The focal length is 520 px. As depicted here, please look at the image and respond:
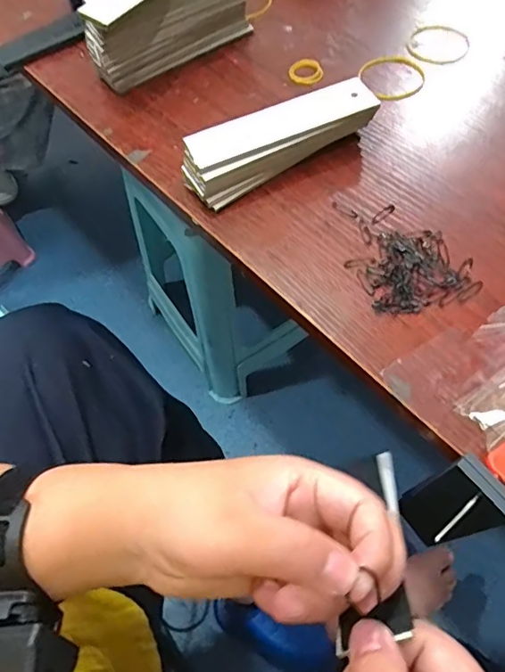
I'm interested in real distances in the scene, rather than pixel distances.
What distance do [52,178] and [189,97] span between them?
118.0 centimetres

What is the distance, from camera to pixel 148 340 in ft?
3.885

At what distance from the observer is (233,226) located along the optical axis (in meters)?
0.332

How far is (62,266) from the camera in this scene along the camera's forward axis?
1294 millimetres

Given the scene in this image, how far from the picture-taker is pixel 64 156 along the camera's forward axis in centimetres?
141.0

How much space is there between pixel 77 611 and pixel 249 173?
309mm

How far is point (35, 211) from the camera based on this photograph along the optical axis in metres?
1.412

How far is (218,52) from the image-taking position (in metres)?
0.425

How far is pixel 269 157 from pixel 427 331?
147 mm

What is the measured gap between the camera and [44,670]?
0.713 ft

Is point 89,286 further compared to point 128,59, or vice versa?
point 89,286

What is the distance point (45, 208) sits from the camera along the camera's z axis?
1433 millimetres

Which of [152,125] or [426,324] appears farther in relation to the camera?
[152,125]

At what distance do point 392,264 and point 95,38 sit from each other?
28.4cm

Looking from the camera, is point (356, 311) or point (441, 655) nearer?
point (441, 655)

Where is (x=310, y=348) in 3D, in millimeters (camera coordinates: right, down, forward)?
(141, 32, 1281)

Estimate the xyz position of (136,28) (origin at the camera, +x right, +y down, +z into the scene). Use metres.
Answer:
(-0.085, -0.224, 0.381)

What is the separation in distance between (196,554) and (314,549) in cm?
4.8

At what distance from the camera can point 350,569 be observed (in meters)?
0.186

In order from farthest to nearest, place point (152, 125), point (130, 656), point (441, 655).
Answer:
point (152, 125) > point (130, 656) > point (441, 655)

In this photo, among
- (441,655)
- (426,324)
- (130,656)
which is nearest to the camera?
(441,655)

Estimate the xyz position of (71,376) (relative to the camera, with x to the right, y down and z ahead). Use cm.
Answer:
(-13.8, 3.1, 39.9)

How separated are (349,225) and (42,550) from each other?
0.245 m
